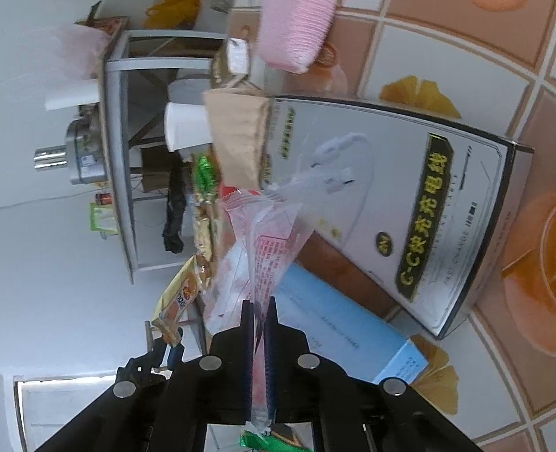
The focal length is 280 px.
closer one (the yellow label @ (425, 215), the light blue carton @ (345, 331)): the yellow label
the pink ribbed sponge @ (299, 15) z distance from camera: 15 cm
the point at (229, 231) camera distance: 42 cm
